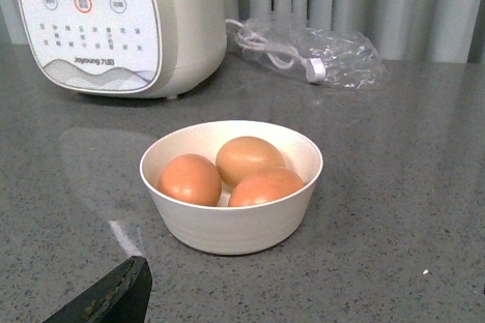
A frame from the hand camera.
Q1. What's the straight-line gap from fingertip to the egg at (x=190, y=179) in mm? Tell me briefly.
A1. I'd put it at 172 mm.

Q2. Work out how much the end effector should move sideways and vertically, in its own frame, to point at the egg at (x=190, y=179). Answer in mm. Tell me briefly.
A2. Move the gripper 63 mm left and 62 mm down.

